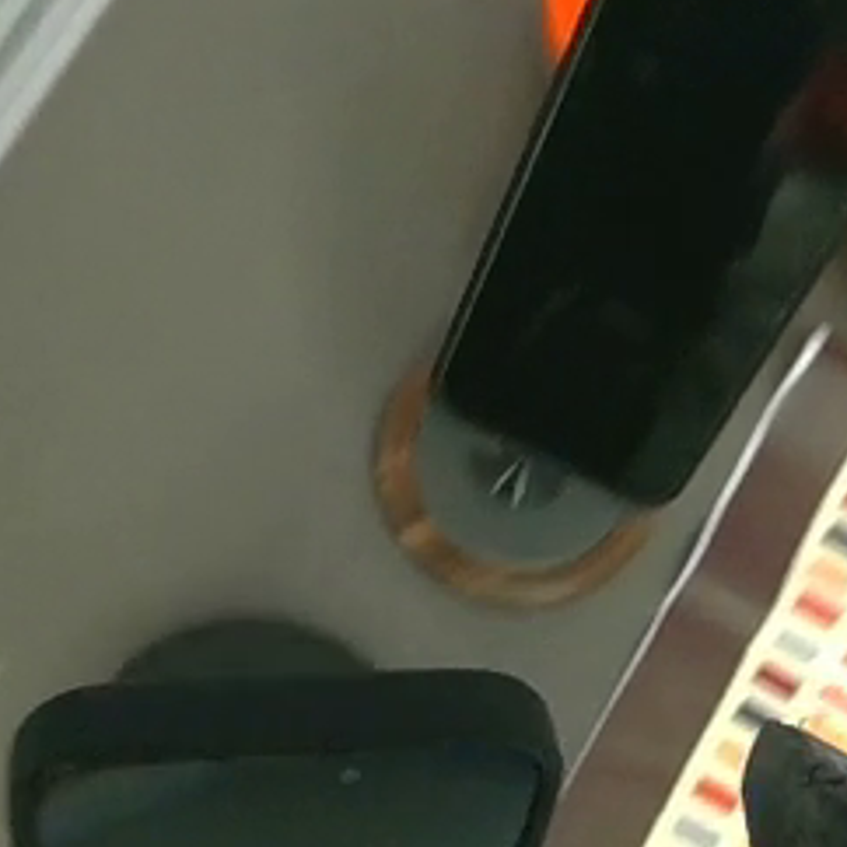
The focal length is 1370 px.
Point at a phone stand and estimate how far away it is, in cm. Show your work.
Pixel: (484, 516)
Edges: (378, 434), (601, 586)
Size in the image = sqrt((601 - 378)^2 + (586 - 434)^2) = 270 px
Actual size: about 8.7 cm
Depth = focal length * actual size / size in the image = 1370 * 8.7 / 270 = 44.1 cm
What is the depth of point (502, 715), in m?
0.185
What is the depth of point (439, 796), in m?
0.188
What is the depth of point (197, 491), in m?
0.448
